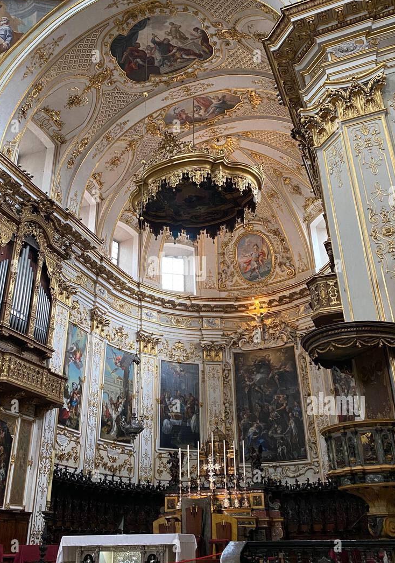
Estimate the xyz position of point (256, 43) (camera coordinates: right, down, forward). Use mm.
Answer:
(1565, -6339, 14091)

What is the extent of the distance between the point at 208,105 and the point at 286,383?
31.4 ft

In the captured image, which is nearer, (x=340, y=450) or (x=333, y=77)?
(x=340, y=450)

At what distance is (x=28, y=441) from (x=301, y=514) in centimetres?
802

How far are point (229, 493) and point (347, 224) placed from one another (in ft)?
23.7

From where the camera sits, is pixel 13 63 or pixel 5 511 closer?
pixel 5 511

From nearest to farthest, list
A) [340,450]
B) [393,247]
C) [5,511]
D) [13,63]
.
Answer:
[340,450], [393,247], [5,511], [13,63]

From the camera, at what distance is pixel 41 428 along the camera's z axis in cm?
1259

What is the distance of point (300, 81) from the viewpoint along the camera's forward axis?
31.9ft

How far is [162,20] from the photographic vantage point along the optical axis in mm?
13833

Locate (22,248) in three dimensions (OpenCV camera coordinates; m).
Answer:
(-4.50, -0.85, 13.21)

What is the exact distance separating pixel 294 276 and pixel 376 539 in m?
14.1

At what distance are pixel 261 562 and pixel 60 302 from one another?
10.4m

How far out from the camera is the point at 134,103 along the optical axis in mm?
16064

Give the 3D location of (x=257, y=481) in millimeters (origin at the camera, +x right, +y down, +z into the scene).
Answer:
(1641, 5481, 14227)

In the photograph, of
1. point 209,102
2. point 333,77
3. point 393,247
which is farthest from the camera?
point 209,102

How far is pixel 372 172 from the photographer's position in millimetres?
7792

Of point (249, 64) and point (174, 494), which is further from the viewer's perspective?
point (249, 64)

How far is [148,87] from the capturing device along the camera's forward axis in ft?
51.5

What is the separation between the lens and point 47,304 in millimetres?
13742

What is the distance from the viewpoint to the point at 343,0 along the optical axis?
28.9ft

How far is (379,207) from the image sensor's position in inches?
297

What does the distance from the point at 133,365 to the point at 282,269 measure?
6627 millimetres
